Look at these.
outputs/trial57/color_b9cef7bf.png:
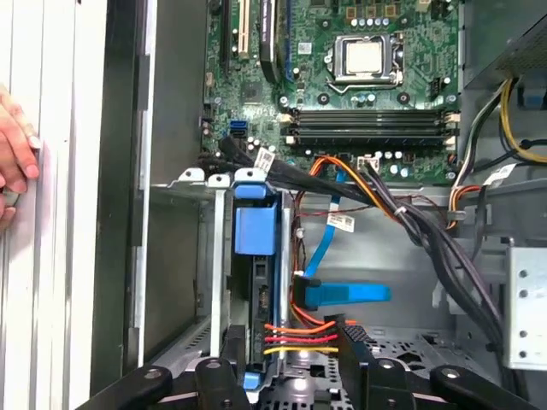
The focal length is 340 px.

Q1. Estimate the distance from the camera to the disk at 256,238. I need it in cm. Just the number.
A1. 19

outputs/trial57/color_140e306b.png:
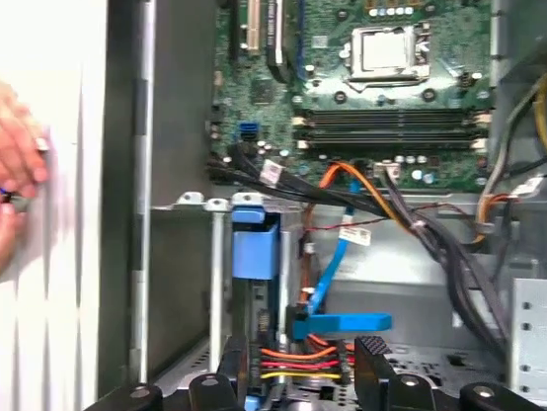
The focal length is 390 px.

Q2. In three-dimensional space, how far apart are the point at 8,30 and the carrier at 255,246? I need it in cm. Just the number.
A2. 44

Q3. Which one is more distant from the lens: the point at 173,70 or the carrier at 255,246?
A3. point at 173,70

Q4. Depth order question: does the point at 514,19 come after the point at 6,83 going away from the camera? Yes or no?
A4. no

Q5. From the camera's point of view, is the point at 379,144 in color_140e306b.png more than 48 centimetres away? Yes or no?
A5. no

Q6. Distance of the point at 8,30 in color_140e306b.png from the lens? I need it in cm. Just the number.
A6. 45

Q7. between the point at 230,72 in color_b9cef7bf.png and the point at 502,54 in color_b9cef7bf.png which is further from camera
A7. point at 230,72 in color_b9cef7bf.png

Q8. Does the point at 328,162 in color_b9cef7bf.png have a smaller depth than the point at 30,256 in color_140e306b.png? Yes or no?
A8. yes

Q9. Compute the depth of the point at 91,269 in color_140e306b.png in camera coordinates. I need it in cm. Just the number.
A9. 42

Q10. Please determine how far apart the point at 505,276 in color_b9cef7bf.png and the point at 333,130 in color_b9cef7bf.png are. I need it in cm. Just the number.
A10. 19

